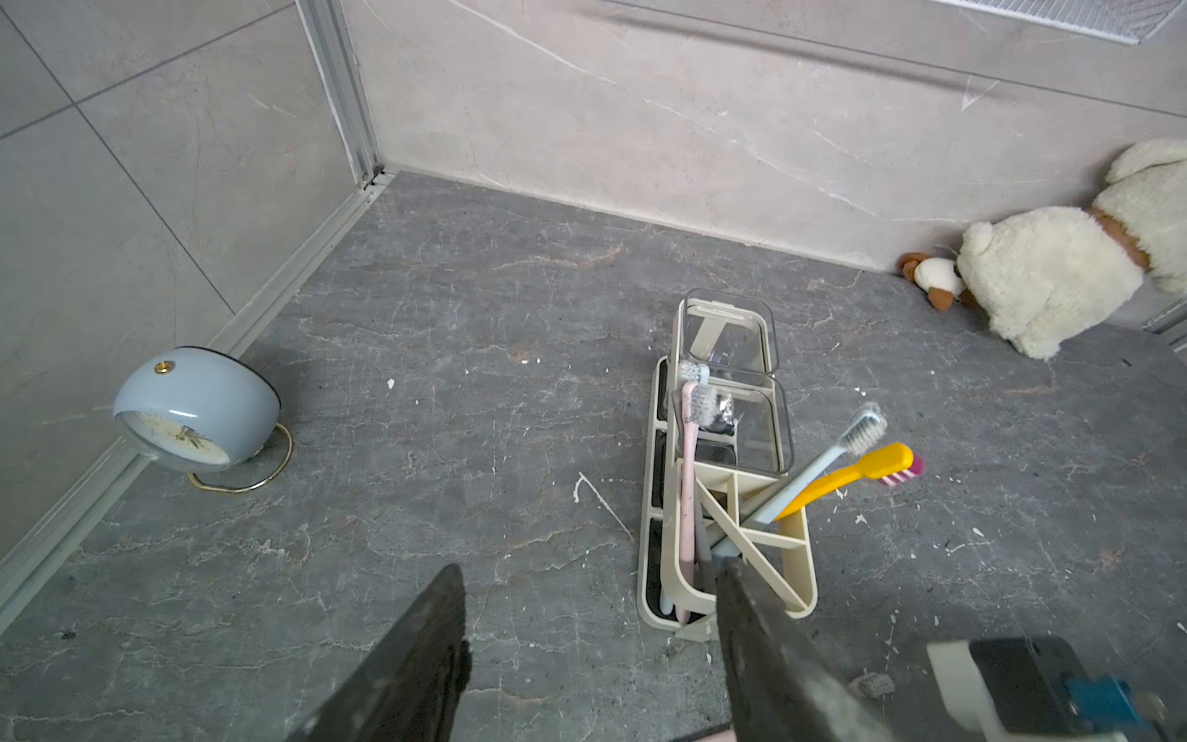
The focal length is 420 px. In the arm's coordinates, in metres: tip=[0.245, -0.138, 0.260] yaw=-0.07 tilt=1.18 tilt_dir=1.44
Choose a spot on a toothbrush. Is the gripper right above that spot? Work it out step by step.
Toothbrush: at (892, 465)
Going straight down, the gripper lands at: (540, 683)
Offset right in the picture ≈ 0.152 m
Offset up in the picture ≈ 0.067 m
Picture right, in the arm's axes = (cos(yaw), sin(yaw)) = (cos(-0.07), sin(-0.07)) = (0.998, -0.070)
Picture up, in the arm's axes = (-sin(yaw), cos(yaw)) = (0.070, 0.998)
Move = offset right × picture right + offset up × picture up = 0.152 × (0.998, -0.070) + 0.067 × (0.070, 0.998) = (0.156, 0.056) m
New position = tip + move = (0.245, -0.138) + (0.156, 0.056) = (0.401, -0.082) m
Distance to move = √(0.156² + 0.056²) = 0.166 m
Lined up (within 0.02 m)? 0.166 ≥ 0.02, so no
